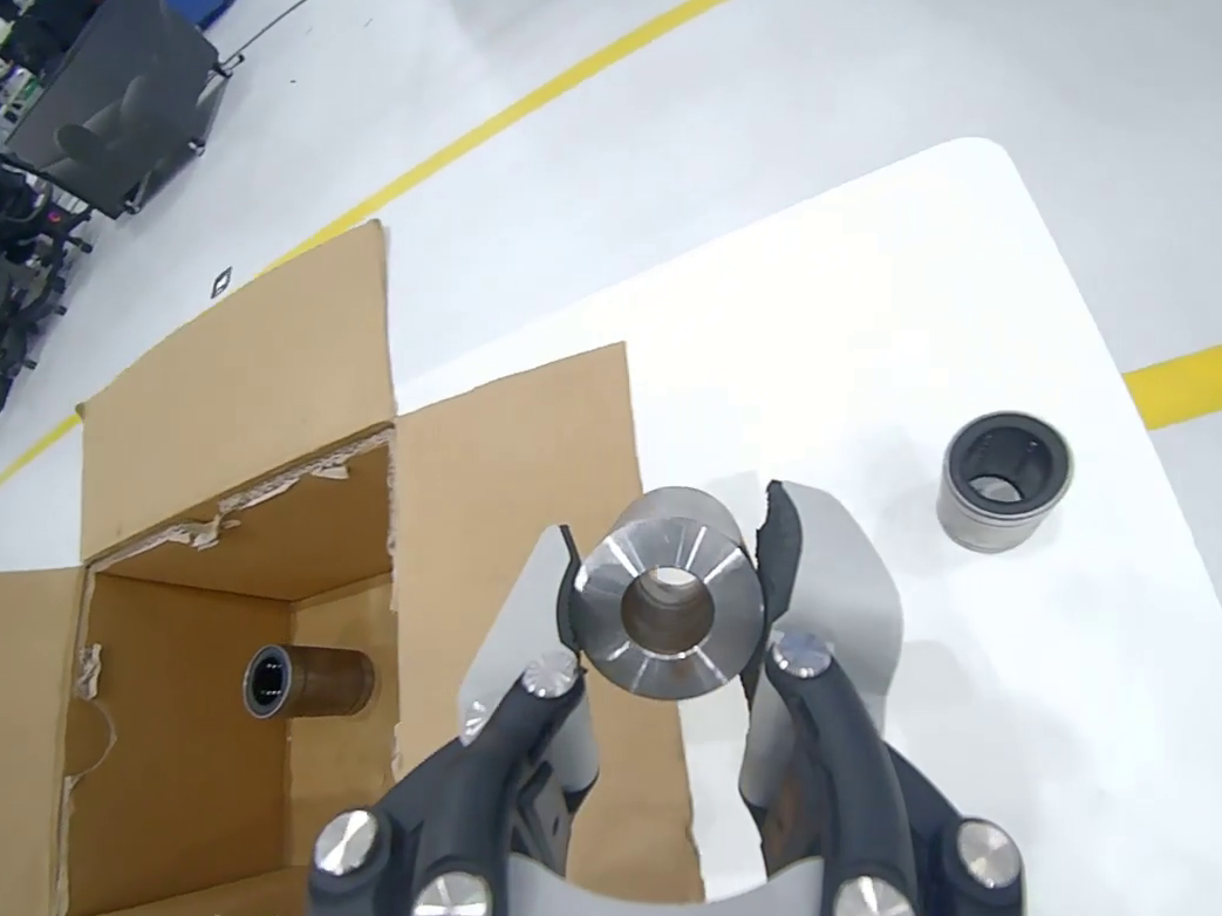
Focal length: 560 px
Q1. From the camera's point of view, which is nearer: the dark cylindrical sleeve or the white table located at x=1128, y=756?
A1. the white table

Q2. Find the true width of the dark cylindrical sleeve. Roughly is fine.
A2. about 0.05 m

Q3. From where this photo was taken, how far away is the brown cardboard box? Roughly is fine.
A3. about 0.31 m

